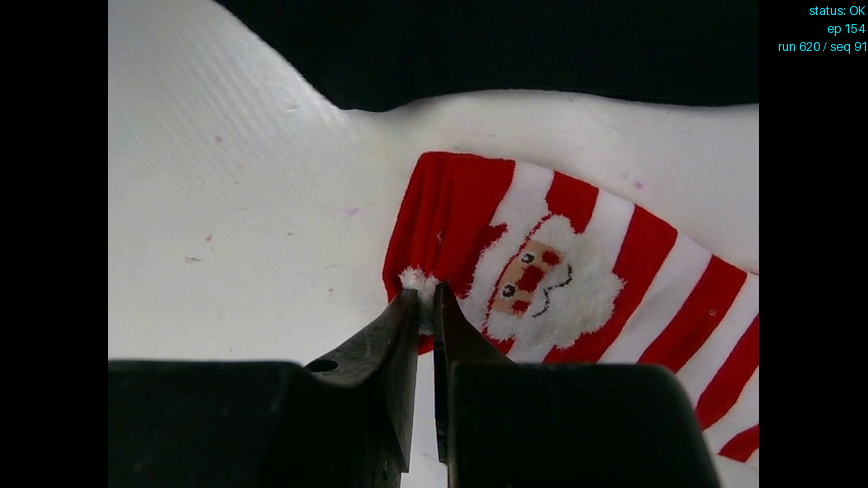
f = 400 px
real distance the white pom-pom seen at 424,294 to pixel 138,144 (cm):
12.9
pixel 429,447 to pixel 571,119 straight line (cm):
11.9
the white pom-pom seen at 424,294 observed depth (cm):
13.7
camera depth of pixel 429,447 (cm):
6.1
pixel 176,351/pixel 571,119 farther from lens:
pixel 176,351
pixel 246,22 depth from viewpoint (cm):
13.2
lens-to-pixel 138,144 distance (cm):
15.7
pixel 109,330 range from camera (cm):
19.2
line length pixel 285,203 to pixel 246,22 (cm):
6.5
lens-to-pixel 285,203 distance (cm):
16.1
